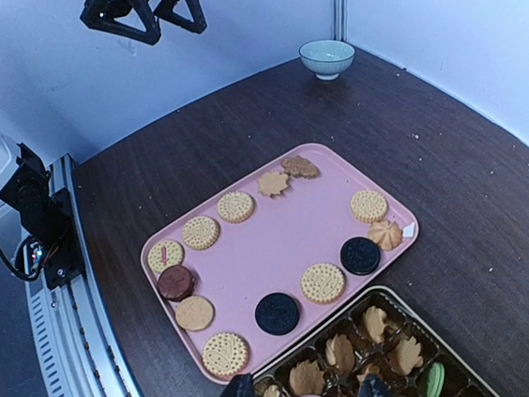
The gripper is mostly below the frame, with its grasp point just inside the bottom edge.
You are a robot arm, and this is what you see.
- For the next grasp on the pink tray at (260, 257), shift left or shift right?
= left
- The pink tray: how far in front of the fingers, along the direction the hand points, in mm? Leave out the unit.
= 260
